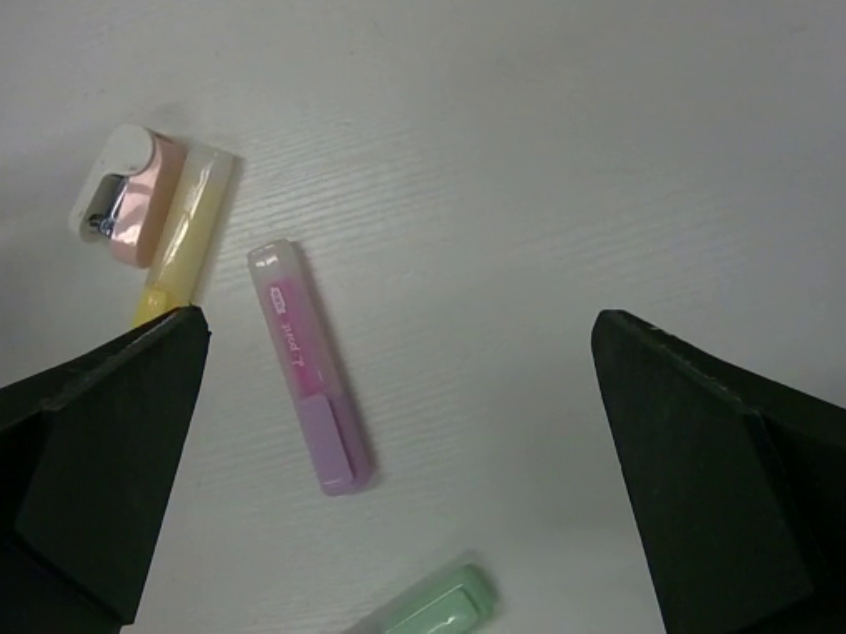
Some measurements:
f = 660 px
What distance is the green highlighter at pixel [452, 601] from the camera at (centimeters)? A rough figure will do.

27 cm.

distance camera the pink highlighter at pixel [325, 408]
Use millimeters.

286 mm.

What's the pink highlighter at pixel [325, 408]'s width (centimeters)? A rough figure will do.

2 cm.

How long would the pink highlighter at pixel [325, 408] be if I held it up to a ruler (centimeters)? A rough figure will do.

12 cm.

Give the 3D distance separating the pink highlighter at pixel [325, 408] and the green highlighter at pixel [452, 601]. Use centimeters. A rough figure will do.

9 cm.

